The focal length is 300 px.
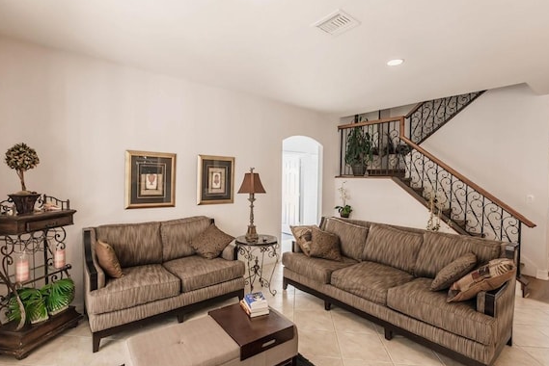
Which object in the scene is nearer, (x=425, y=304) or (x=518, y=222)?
(x=425, y=304)

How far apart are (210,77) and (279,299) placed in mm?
2903

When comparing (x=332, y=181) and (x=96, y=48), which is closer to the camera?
(x=96, y=48)

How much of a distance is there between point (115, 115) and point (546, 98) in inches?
233

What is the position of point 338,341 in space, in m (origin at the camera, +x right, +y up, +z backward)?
(0.58, -1.45, -2.71)

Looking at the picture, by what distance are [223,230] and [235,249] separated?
0.89 metres

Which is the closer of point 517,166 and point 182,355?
point 182,355

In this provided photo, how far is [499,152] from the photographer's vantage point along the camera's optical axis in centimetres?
494

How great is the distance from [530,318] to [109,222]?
4746 mm

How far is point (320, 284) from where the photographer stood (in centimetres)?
330

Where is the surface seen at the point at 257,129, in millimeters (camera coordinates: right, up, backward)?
(-280, 848, -4744)

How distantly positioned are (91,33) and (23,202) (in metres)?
1.59

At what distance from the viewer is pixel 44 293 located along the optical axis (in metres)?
2.61

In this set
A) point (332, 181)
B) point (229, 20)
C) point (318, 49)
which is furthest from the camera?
point (332, 181)

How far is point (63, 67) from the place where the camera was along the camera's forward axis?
3057mm

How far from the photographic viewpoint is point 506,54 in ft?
9.93

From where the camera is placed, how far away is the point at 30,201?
246 centimetres

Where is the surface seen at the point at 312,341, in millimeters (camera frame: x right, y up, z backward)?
(341, -1446, -2694)

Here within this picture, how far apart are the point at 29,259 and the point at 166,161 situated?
5.61ft

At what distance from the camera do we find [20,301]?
7.84ft

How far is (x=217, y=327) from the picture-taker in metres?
2.13

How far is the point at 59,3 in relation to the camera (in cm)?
220

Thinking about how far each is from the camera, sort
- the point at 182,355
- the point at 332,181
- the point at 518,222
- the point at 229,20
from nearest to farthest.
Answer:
the point at 182,355
the point at 229,20
the point at 518,222
the point at 332,181
